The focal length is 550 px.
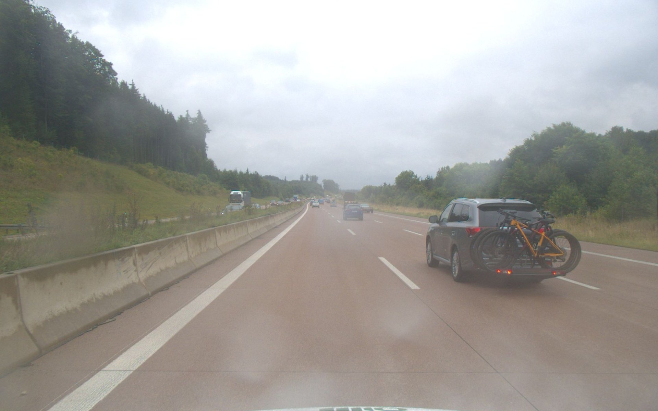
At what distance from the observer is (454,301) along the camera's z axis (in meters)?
8.84

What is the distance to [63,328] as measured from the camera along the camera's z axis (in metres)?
6.09

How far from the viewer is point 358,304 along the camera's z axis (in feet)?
27.9

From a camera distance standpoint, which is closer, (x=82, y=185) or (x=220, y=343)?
(x=220, y=343)

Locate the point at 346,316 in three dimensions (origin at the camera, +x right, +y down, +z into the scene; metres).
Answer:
(0.17, 1.49, 7.57)

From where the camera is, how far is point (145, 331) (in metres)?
6.65

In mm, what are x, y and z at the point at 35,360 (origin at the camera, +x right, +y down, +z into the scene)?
(-2842, 1434, 5269)

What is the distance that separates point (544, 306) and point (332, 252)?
966cm

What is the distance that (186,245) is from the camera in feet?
40.3

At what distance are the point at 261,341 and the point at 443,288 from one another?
16.0ft

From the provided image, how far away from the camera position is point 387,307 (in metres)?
8.25

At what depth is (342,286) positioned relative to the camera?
403 inches

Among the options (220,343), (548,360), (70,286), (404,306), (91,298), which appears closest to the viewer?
(548,360)

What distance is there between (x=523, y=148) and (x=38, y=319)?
7990 cm

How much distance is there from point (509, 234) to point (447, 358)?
3906mm

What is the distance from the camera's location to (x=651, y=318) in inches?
302

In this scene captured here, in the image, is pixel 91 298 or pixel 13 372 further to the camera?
pixel 91 298

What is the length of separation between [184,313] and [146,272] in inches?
76.9

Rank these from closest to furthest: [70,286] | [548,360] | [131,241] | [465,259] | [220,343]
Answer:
1. [548,360]
2. [220,343]
3. [70,286]
4. [131,241]
5. [465,259]

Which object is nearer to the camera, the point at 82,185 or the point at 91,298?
the point at 91,298

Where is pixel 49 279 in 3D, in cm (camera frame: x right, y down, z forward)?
(-314, 81, 610)

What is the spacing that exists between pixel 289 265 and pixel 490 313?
688 cm

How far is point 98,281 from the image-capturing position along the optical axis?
733cm
